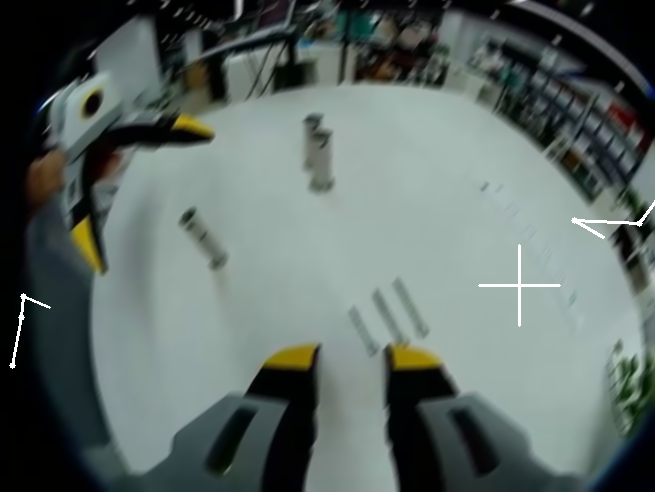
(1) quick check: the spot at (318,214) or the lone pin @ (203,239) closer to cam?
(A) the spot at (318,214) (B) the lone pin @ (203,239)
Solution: (B) the lone pin @ (203,239)
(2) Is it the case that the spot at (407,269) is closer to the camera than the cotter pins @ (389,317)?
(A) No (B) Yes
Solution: (A) No
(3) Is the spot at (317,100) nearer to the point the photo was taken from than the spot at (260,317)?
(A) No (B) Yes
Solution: (A) No
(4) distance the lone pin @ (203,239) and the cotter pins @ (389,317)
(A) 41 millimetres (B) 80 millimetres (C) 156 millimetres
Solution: (C) 156 millimetres
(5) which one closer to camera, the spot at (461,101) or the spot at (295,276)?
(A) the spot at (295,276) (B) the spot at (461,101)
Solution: (A) the spot at (295,276)
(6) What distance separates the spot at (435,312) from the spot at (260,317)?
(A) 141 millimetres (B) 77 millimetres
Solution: (A) 141 millimetres
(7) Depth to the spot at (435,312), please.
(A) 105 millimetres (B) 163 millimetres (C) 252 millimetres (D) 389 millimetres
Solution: (B) 163 millimetres
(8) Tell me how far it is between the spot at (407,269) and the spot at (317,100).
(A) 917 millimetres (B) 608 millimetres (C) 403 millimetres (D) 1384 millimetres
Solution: (C) 403 millimetres
